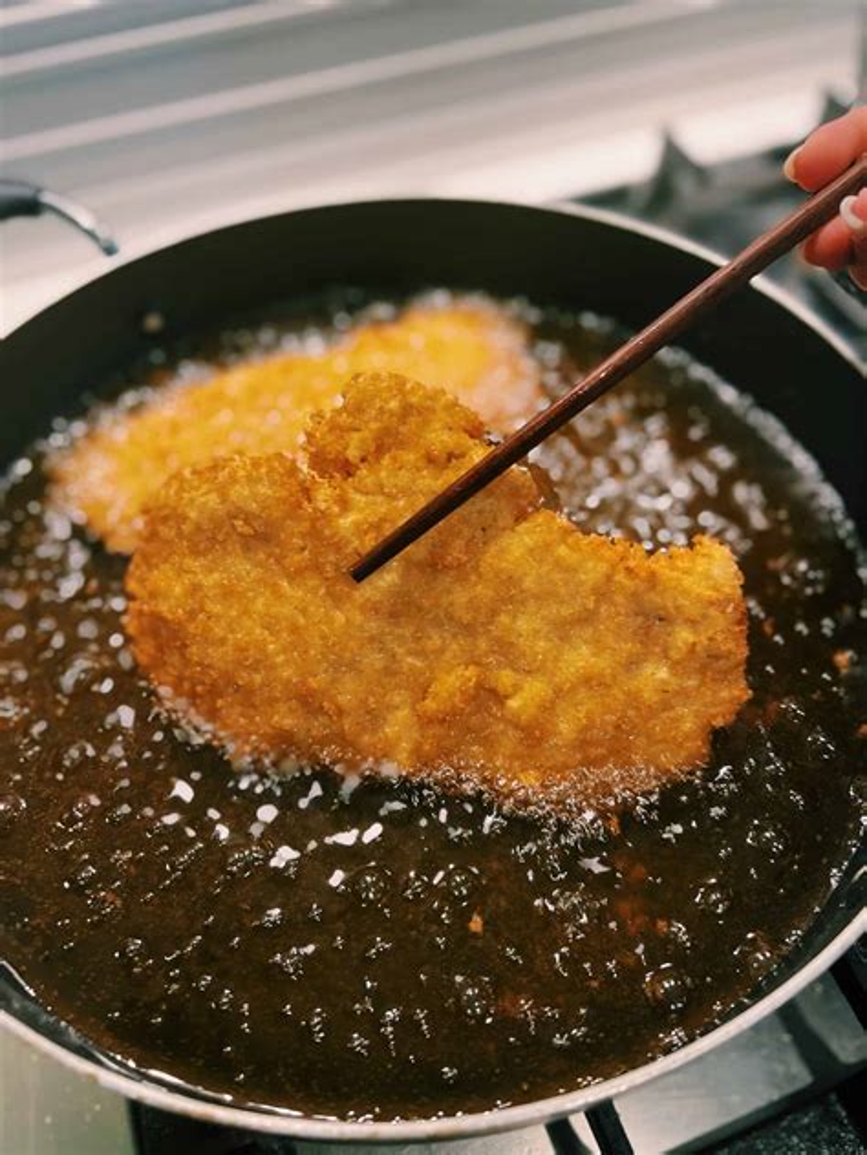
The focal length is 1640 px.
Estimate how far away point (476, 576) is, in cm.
49.1
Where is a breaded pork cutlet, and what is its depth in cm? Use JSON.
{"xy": [436, 620], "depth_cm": 49.1}
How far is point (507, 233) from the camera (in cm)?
59.3
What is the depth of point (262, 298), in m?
0.610
